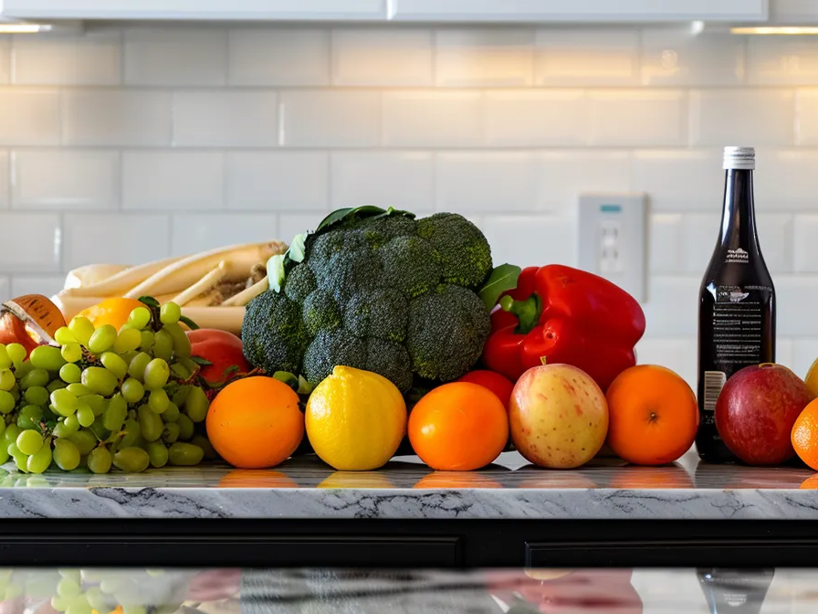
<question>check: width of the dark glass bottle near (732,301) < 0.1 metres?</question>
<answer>yep</answer>
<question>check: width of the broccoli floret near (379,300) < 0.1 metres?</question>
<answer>nope</answer>
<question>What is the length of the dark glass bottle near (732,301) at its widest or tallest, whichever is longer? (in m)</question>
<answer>0.24</answer>
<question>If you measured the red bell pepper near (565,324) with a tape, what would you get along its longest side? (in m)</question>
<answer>0.12</answer>
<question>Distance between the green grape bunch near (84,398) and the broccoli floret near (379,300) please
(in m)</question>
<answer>0.23</answer>
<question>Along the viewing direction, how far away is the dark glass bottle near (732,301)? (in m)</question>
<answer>1.49</answer>
